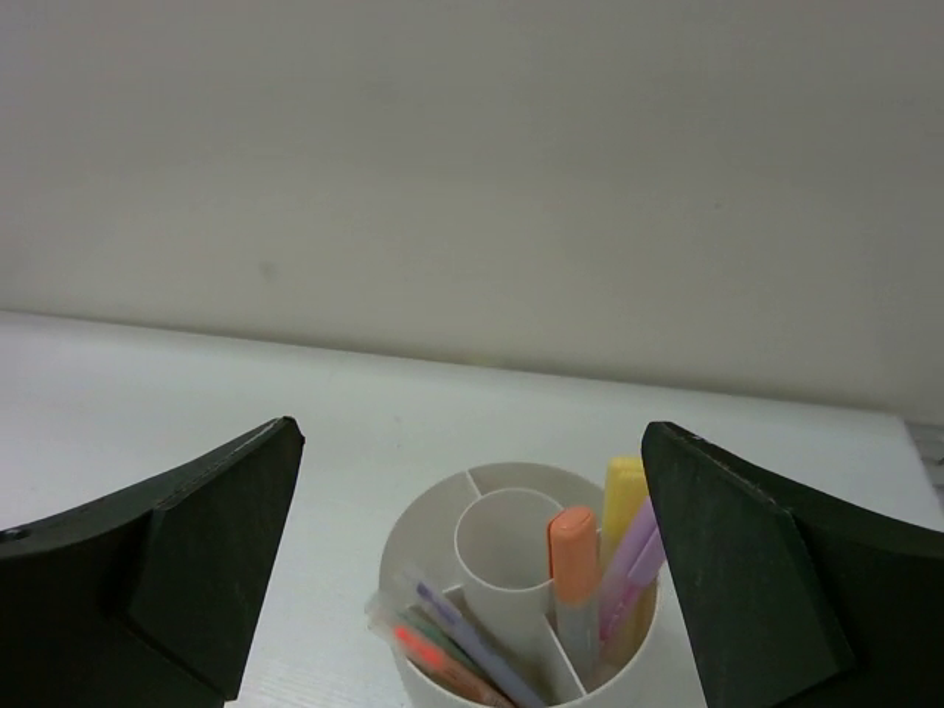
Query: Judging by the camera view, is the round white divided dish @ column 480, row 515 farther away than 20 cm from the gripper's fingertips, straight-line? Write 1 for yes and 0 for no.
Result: 0
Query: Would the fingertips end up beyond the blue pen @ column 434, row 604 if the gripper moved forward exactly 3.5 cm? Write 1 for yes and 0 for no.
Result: 1
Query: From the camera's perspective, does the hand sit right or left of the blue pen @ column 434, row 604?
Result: right
